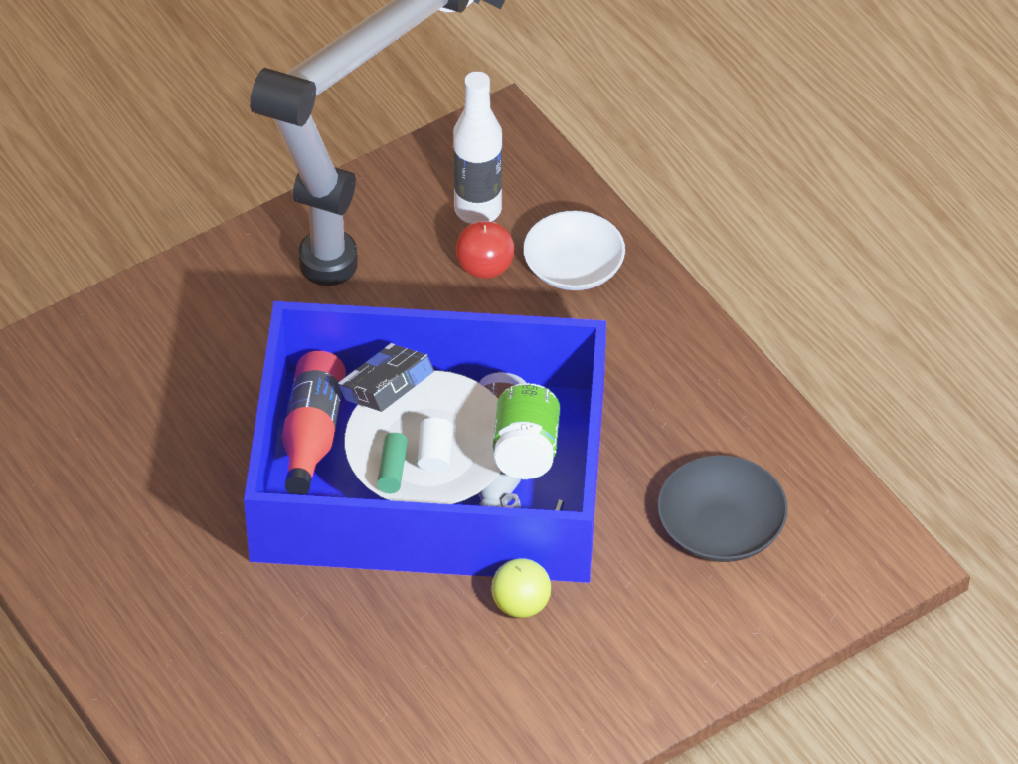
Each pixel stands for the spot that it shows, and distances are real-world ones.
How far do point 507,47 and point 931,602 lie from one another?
1.83 m

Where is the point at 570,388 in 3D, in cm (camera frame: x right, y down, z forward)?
(7.5, 0.8, 439.4)

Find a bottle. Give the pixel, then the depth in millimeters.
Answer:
(311,417), 4247 millimeters

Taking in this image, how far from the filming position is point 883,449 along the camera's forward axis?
5.27 m

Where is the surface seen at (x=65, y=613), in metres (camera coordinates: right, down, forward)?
(-0.515, 0.268, 4.183)

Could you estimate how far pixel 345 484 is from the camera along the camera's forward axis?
4.30 meters

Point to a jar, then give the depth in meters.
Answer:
(526, 431), 4.155 meters

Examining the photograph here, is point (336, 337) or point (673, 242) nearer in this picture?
point (336, 337)

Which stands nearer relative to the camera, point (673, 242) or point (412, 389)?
point (412, 389)

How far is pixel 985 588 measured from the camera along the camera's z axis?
5.11 meters

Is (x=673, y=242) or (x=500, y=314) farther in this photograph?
(x=673, y=242)

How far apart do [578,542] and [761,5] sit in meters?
1.90

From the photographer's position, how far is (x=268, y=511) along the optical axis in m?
4.15

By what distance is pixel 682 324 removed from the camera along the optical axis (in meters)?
4.46

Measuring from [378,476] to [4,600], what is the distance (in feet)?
1.50

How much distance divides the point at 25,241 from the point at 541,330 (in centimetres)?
144.2

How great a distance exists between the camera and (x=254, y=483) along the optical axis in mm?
4152

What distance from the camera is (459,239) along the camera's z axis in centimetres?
448.4

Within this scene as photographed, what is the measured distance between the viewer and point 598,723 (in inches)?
160.96
